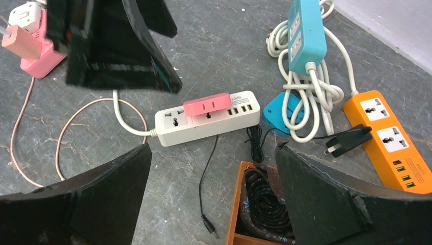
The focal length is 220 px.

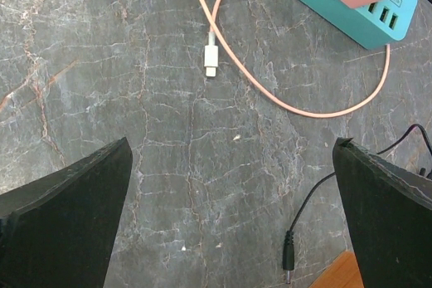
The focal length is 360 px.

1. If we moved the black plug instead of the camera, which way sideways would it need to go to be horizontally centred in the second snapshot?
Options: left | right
left
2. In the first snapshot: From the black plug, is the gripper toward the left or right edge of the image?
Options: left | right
left
